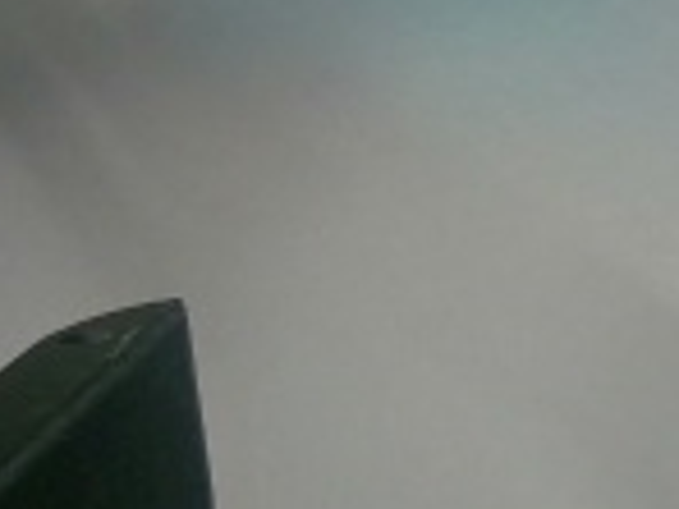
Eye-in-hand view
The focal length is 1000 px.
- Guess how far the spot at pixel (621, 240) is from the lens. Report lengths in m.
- 0.174 meters
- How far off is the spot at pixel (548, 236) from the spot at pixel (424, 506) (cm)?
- 5.5 centimeters
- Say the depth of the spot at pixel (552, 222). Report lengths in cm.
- 18.4 centimeters
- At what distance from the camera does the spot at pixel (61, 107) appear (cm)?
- 27.5 centimeters
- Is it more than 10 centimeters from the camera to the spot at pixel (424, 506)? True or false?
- true
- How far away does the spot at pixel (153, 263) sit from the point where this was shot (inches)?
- 9.0 inches
